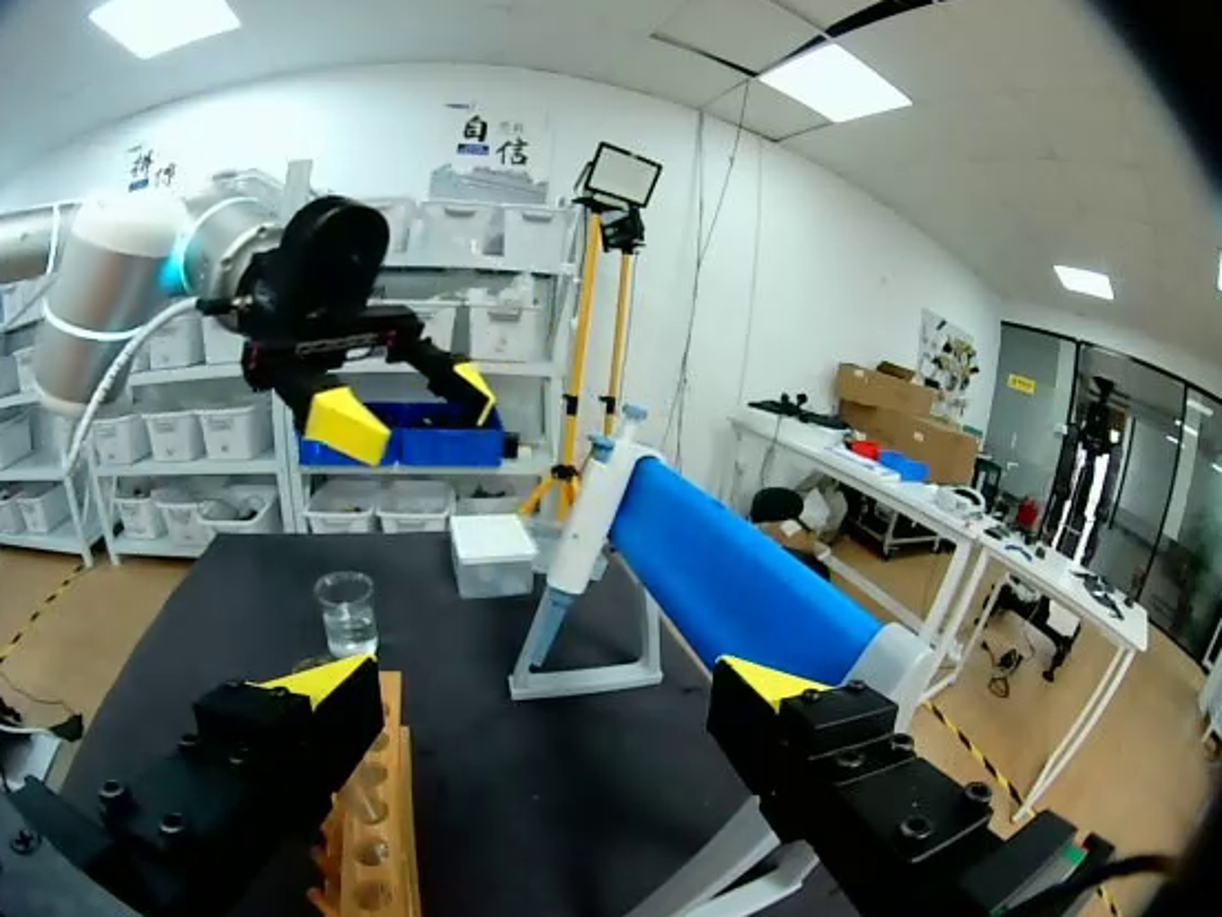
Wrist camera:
[request] Which one is less deep in the scene, the white box or the wooden rack?
[reply] the wooden rack
[request] Please work out how wide the white box is.
[reply] approx. 11.0 centimeters
[request] distance the white box at [494, 550] and the pipette at [572, 545]
[reply] approx. 29.1 centimeters
